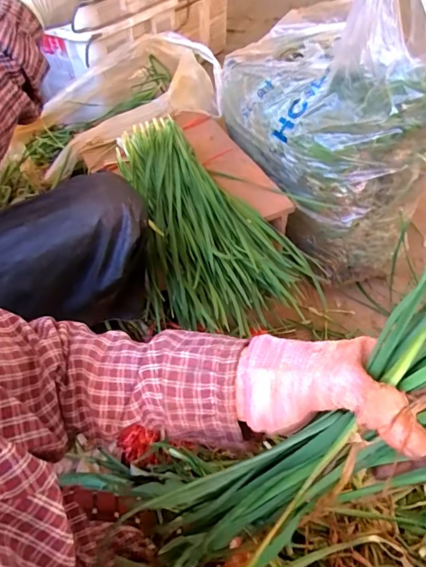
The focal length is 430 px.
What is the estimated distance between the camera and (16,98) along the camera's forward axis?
0.458 metres

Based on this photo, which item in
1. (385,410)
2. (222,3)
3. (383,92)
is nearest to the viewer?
(385,410)

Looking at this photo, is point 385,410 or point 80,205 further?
point 80,205

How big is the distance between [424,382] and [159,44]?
1.098 meters

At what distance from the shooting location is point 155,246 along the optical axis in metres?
0.766

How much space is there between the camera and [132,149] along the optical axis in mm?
871

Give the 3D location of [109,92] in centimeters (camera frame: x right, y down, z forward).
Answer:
(-30.7, -56.7, 126.2)

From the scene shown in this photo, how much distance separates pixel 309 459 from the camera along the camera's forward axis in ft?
0.924

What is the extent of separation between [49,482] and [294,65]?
955mm

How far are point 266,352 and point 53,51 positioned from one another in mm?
1296

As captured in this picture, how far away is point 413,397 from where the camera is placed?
0.785 feet

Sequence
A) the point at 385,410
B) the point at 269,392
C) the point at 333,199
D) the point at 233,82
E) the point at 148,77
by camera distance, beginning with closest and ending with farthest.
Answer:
the point at 385,410
the point at 269,392
the point at 333,199
the point at 233,82
the point at 148,77

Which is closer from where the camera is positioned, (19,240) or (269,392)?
(269,392)

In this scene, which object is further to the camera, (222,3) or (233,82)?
(222,3)

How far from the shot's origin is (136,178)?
2.832 ft

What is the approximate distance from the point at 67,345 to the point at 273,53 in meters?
0.943

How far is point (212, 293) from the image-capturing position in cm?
68.8

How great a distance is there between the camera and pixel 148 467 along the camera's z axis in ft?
2.346

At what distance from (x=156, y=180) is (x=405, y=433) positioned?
647 mm

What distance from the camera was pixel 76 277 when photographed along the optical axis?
1.870 feet

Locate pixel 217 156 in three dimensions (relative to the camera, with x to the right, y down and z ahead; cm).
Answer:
(1.0, -27.7, 92.8)

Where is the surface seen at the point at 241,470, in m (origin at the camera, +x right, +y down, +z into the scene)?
(0.019, 0.128, 0.289)

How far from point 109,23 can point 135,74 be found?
0.143m
